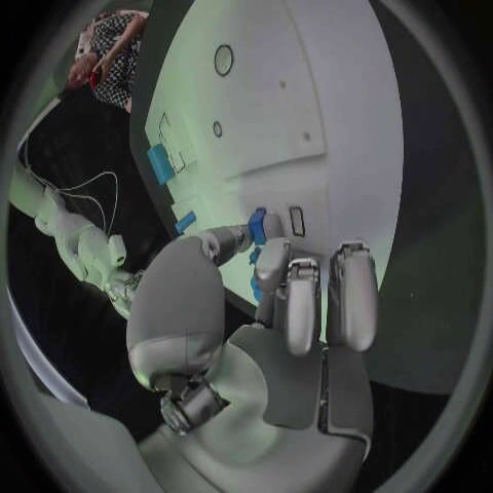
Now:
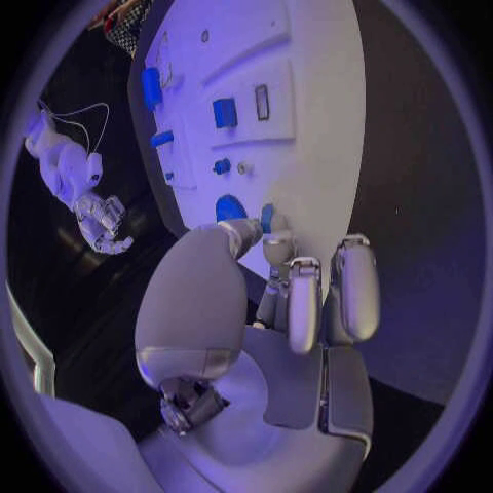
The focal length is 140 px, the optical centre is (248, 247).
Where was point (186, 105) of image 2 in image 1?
[206, 190]
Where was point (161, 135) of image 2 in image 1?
[184, 218]
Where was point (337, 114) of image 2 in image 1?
[368, 236]
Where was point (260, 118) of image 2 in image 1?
[295, 233]
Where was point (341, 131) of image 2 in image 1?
[370, 249]
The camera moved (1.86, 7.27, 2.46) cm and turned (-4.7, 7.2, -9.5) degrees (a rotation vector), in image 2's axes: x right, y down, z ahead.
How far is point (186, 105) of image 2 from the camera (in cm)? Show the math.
Same point in image 1: (206, 190)
Lens distortion: too large to triangulate
Depth ≈ 14.9 cm
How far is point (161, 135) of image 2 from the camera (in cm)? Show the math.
Same point in image 1: (184, 218)
Lens distortion: too large to triangulate
Depth ≈ 17.4 cm
